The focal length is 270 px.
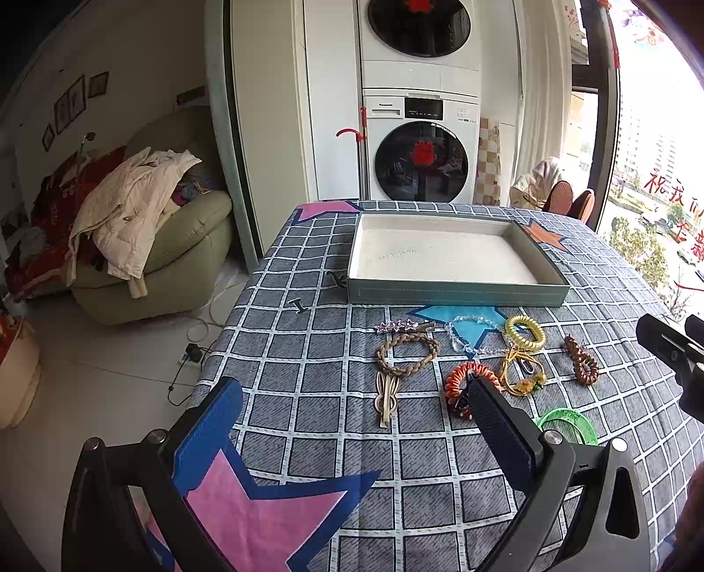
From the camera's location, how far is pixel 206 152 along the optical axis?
3.337 feet

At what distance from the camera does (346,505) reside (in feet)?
0.49

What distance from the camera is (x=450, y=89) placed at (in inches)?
38.25

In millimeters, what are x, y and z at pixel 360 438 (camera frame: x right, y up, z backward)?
(4, -108, -194)

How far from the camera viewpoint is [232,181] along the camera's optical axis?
41.13 inches

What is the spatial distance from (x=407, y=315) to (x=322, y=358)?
0.11 metres

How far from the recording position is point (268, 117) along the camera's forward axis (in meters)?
0.86

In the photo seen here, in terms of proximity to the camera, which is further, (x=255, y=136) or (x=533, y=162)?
(x=533, y=162)

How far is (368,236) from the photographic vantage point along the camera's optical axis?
1.484 ft

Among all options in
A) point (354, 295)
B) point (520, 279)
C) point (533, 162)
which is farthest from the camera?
point (533, 162)

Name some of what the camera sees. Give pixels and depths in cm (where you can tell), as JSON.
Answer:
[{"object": "empty grey-green tray", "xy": [453, 294], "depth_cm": 29.5}, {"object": "beige clip", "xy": [386, 398], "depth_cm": 21.8}, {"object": "clear bead bracelet", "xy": [467, 335]}, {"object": "star clip", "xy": [396, 327], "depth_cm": 27.8}, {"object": "orange coil tie", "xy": [458, 378]}, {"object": "braided brown hair tie", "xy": [407, 354]}]

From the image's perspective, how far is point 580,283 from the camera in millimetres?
331

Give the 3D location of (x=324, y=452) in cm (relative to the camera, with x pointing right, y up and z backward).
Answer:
(-2.3, -11.8, -18.7)

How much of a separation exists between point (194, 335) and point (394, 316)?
1.08m

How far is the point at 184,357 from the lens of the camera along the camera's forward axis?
0.96 metres

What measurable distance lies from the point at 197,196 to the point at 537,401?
1.28 meters

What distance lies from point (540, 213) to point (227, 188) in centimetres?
124.1

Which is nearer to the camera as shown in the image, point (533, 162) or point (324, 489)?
point (324, 489)
